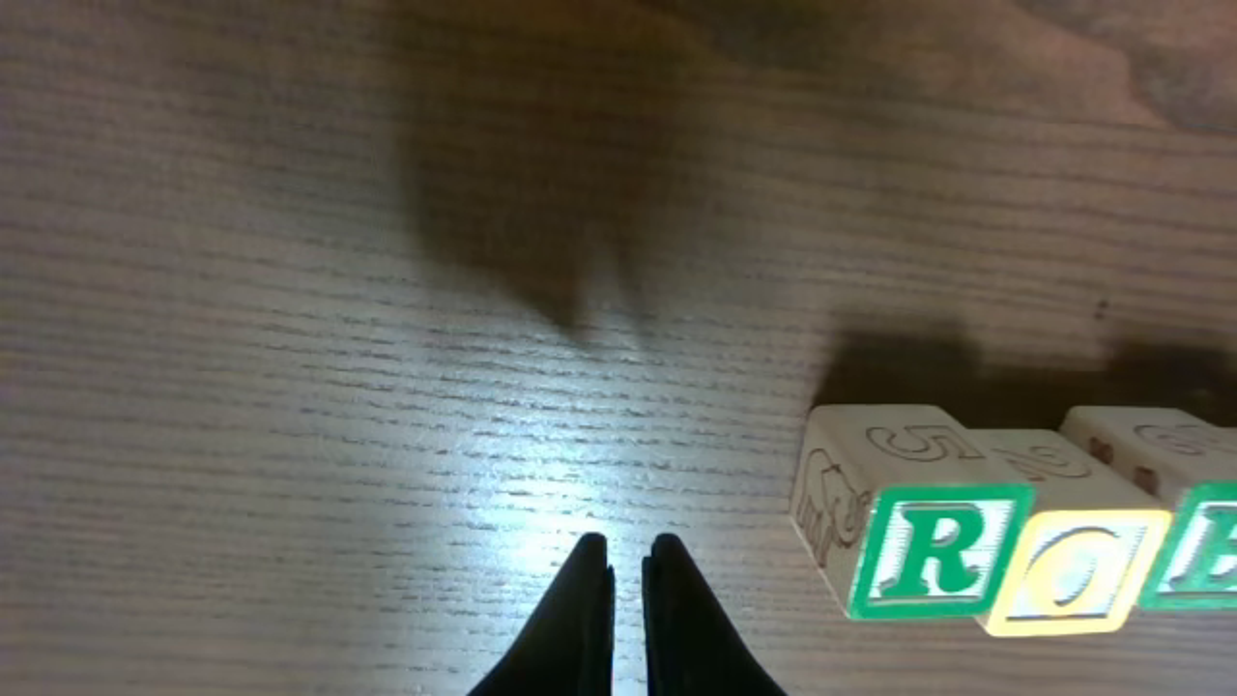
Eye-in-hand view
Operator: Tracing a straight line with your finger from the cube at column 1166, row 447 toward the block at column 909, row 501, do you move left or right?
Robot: left
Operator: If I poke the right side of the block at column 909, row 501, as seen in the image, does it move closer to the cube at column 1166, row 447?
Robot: no
